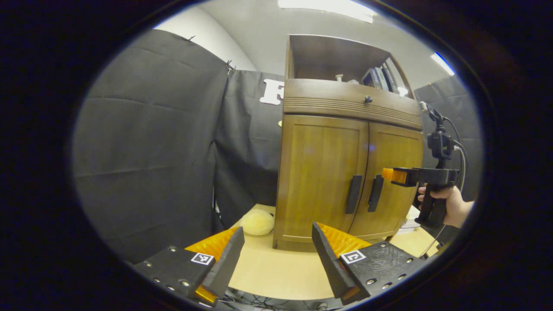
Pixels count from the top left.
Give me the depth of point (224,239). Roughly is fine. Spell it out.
one hundred one millimetres

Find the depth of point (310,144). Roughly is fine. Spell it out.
three hundred fifty-two millimetres

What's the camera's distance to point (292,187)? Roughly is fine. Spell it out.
three hundred seventy-three millimetres

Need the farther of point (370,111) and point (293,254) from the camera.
point (293,254)

